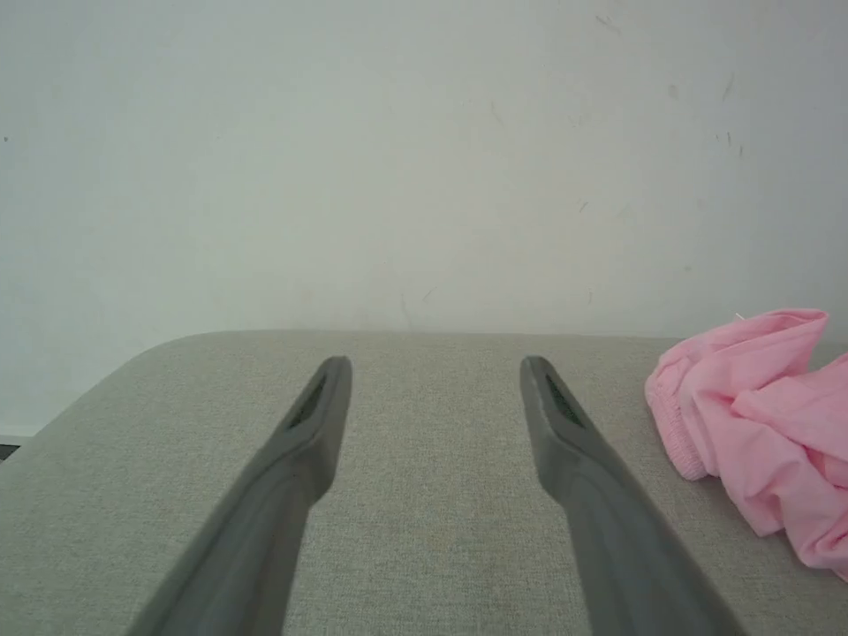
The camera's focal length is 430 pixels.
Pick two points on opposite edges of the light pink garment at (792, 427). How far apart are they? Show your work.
Real size ≈ 15.2 cm
Edge pixels: (780, 311), (808, 566)
Size in pixels = √((808 − 780)² + (566 − 311)²) = 257 px
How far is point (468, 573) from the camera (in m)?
0.23
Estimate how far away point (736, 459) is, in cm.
23.9
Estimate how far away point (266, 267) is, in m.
0.62
